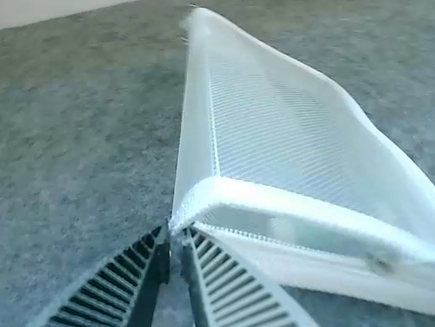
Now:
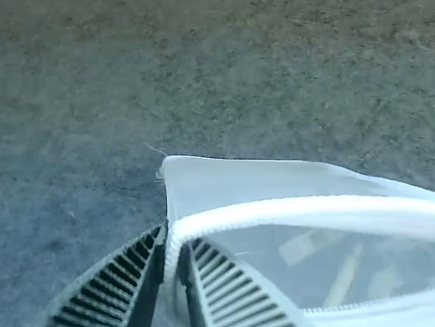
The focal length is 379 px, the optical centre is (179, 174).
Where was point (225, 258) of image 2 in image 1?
on the gripper
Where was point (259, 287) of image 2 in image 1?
on the gripper
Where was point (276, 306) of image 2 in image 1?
on the gripper
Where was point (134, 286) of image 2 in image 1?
on the gripper
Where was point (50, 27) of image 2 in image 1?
out of view
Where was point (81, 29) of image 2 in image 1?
out of view
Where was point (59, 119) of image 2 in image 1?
out of view
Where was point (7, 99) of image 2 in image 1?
out of view
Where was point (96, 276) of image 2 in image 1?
on the gripper
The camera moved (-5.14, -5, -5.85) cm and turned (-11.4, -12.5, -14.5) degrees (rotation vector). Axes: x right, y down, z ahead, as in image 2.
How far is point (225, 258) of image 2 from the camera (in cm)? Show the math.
In image 1: it moves with the camera, so can't triangulate
Depth ~ 10.7 cm
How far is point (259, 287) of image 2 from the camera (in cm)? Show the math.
In image 1: it moves with the camera, so can't triangulate
Depth ~ 9.4 cm
